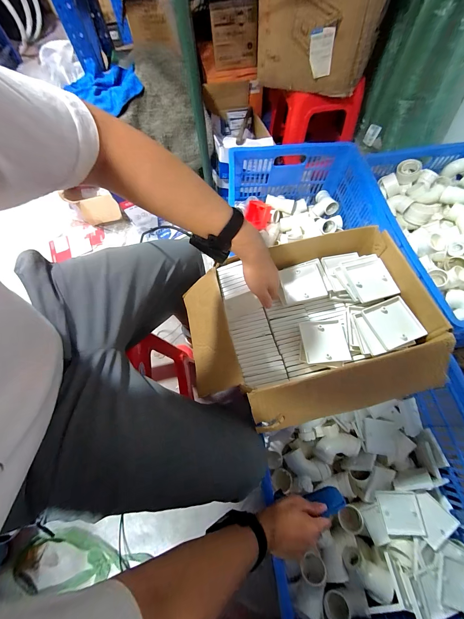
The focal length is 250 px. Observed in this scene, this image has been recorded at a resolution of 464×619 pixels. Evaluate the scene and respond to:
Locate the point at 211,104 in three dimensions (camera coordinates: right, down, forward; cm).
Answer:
(-9.7, -97.8, 117.0)

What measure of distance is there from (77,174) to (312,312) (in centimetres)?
45.4

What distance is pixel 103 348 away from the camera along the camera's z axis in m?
0.417

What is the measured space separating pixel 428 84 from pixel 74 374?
1362 mm

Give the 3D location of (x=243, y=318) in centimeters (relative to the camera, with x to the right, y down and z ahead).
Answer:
(2.4, 1.9, 52.8)

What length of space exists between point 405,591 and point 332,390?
1.655ft

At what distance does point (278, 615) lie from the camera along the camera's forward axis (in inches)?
23.35

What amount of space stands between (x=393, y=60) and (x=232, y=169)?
2.439ft

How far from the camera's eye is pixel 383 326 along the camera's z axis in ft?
1.505

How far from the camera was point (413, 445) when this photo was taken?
0.640 meters

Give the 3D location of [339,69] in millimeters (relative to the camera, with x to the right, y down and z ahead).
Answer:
(373, -833, 851)

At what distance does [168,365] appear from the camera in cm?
96.7

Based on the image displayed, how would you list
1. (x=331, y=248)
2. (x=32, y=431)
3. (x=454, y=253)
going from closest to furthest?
(x=32, y=431) → (x=331, y=248) → (x=454, y=253)

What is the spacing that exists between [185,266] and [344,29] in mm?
900

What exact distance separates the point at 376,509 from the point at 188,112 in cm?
145.6

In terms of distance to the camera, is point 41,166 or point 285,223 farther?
point 285,223

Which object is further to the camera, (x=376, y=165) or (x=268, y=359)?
(x=376, y=165)

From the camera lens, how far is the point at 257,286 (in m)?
0.422

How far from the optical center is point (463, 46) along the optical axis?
2.411ft

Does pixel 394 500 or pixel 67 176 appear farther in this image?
pixel 394 500

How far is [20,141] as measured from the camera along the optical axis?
0.631 feet

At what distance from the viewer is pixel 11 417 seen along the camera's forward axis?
241mm

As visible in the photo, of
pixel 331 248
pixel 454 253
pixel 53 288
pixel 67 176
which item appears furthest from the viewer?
pixel 454 253
